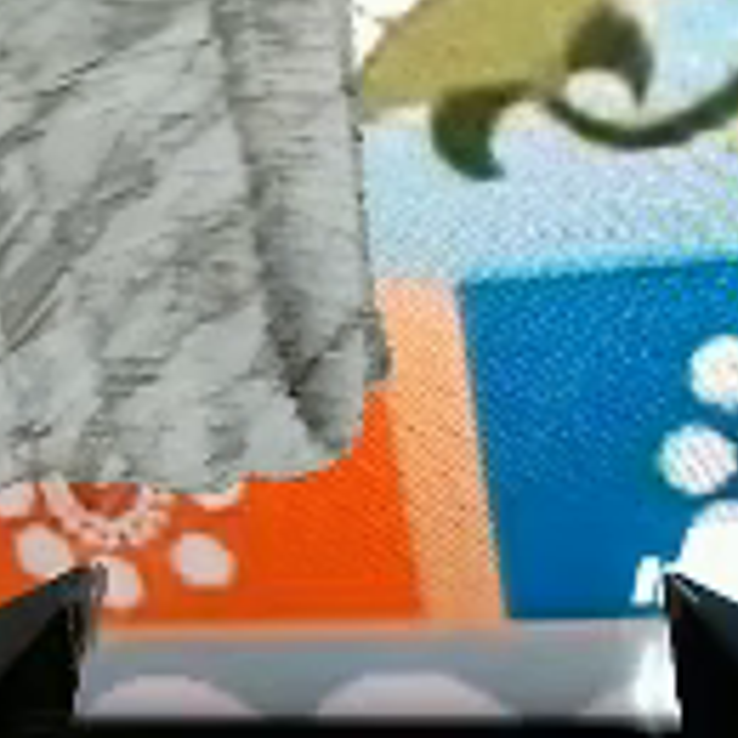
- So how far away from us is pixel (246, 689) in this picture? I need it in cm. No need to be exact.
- I'd say 29 cm.
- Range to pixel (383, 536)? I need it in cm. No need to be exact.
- Approximately 27 cm.
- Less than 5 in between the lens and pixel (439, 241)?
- no
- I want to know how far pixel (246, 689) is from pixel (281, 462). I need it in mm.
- Approximately 59 mm.
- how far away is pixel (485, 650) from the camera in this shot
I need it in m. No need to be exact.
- Looks like 0.27 m.
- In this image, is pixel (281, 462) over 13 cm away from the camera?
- yes
